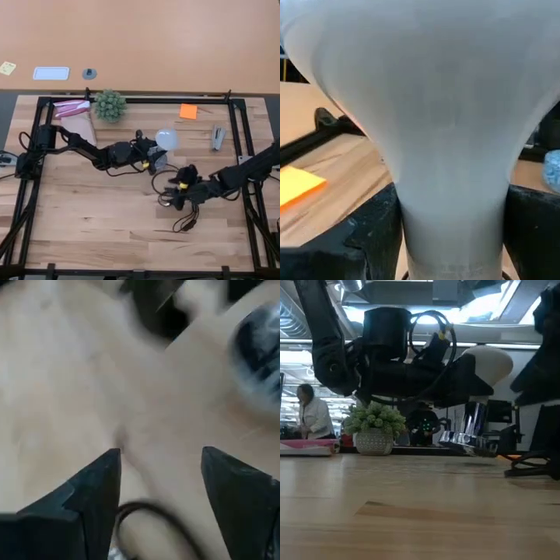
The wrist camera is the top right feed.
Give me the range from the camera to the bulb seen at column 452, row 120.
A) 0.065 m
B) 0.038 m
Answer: A) 0.065 m
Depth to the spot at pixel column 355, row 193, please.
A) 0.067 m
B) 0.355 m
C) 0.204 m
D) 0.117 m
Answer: B) 0.355 m
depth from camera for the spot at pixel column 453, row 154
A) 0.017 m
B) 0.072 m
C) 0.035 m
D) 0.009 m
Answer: B) 0.072 m
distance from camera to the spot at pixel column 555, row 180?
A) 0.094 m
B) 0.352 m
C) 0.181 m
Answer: B) 0.352 m
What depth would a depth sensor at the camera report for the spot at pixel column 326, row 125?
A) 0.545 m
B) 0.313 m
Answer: A) 0.545 m
